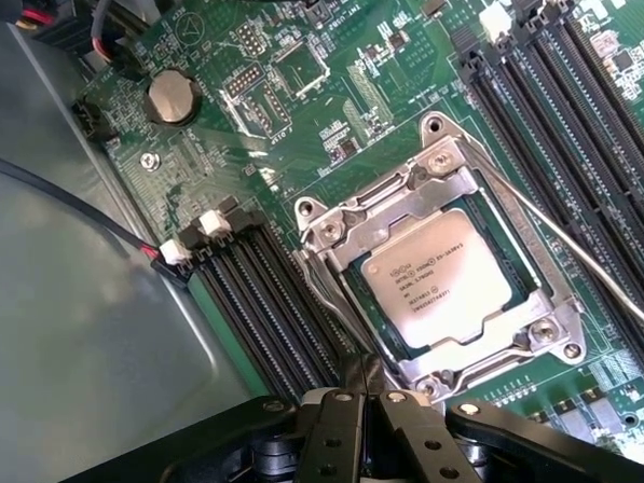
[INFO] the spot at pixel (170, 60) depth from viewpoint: 173 mm
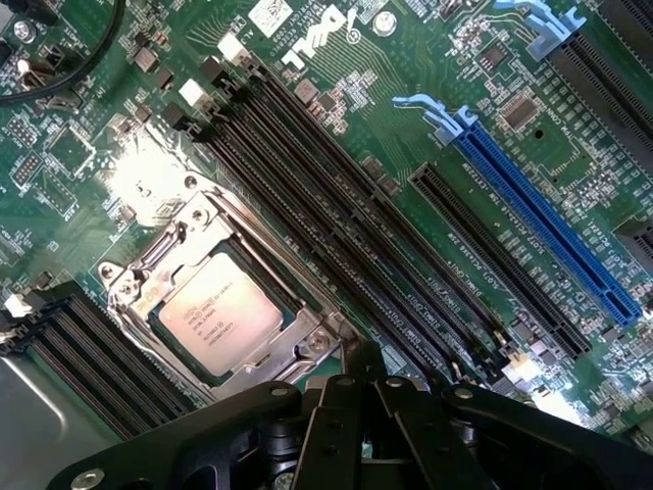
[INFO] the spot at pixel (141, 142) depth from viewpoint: 161 mm
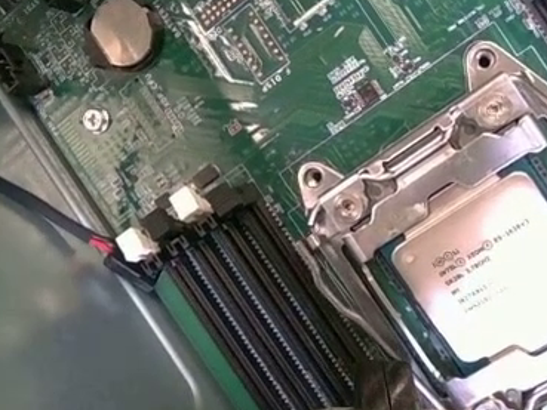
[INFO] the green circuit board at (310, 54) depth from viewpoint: 163 mm
